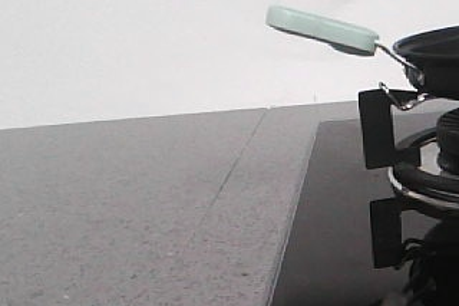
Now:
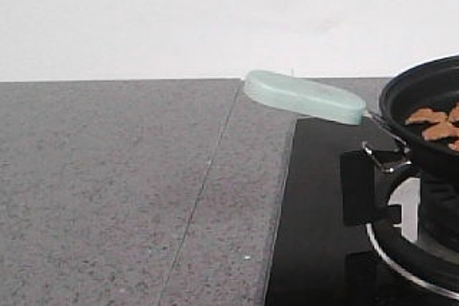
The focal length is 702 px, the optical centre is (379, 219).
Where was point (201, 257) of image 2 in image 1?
[231, 210]
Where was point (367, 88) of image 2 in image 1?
hidden
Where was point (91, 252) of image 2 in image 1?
[127, 214]
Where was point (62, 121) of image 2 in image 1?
[101, 143]
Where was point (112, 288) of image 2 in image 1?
[148, 235]
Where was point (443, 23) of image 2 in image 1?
hidden
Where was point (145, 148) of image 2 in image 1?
[178, 152]
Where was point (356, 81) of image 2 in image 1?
hidden
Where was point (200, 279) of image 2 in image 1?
[230, 223]
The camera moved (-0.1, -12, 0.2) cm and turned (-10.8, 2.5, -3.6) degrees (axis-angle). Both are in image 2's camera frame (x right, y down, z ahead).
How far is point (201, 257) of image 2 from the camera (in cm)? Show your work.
In image 1: (231, 210)
Lens distortion: small
Corrected for the turn = (231, 210) rotated by (10.8, -2.5, 3.6) degrees = (200, 64)
Disparity in y = 64 − 257 = -193 px
Pixels from centre = 64 − 219 = -155 px
Depth = (focal length × move down − pixels from centre × move ahead) / disparity = (702 × (-12) − (-155) × 0.2) / (-193) = (-8424 − (-31)) / (-193) = -8393 / (-193) = 43.5 cm
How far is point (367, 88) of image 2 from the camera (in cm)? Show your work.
In image 1: hidden, so can't triangulate
Depth ≈ 66.3 cm
